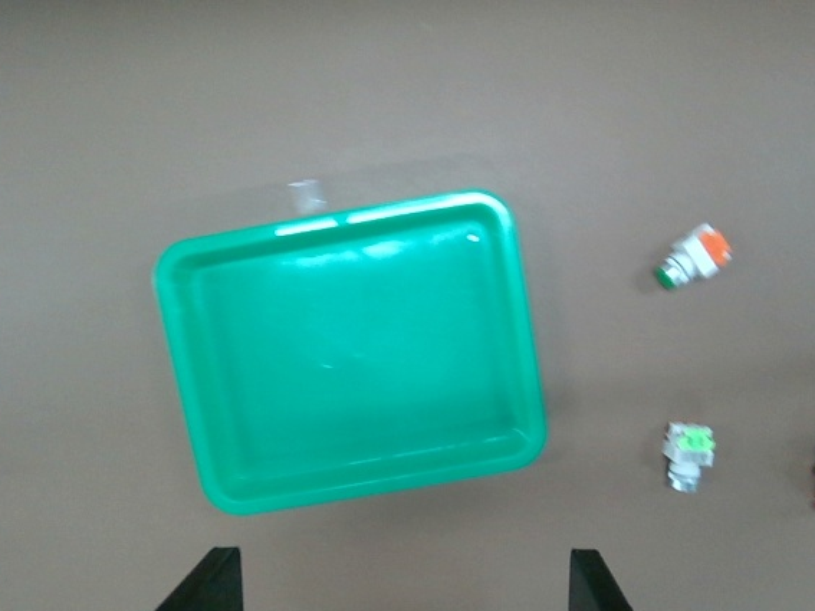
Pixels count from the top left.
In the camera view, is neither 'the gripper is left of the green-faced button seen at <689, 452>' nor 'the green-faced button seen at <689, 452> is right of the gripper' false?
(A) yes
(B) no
A

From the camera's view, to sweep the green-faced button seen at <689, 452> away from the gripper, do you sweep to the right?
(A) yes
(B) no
A

